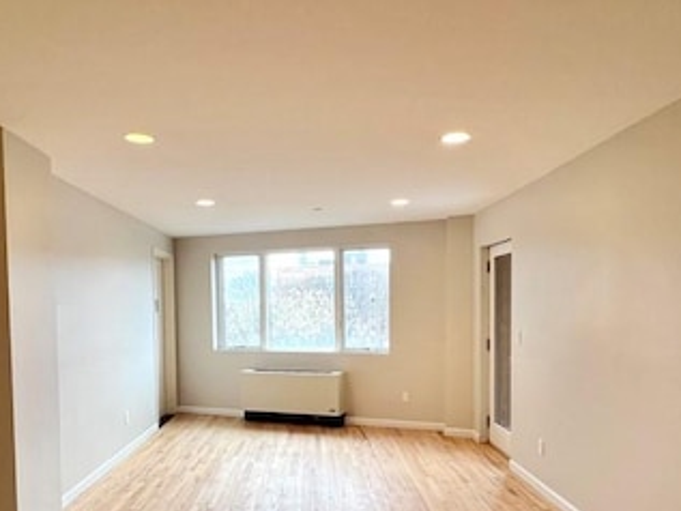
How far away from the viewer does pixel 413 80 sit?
2.27m

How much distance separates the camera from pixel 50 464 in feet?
9.50

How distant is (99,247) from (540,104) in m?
3.70

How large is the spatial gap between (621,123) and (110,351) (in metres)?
4.31

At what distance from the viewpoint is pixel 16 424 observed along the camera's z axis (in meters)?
2.57

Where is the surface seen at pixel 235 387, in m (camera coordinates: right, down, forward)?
(-1.40, 1.79, 6.51)

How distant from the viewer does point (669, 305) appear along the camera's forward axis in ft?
8.15

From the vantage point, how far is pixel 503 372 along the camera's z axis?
16.4 feet

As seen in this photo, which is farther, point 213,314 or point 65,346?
point 213,314

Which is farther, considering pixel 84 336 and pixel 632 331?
pixel 84 336

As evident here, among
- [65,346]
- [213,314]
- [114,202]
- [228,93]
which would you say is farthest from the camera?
[213,314]

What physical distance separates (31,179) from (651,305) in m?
3.45

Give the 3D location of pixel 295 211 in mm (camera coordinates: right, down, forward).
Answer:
(-455, -376, 5189)

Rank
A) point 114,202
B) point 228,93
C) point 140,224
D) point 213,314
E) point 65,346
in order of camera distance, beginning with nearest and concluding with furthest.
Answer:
1. point 228,93
2. point 65,346
3. point 114,202
4. point 140,224
5. point 213,314

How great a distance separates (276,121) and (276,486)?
279 cm

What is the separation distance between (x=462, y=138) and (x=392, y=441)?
3.47 meters

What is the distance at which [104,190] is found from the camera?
4.20m

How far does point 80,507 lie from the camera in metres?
3.42

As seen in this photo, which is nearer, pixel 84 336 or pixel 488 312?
pixel 84 336

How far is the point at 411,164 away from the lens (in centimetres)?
357

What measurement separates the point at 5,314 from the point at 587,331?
11.0ft

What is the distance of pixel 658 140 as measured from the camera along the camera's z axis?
2.68 metres

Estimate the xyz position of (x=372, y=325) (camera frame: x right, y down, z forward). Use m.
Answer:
(0.39, 0.91, 6.16)
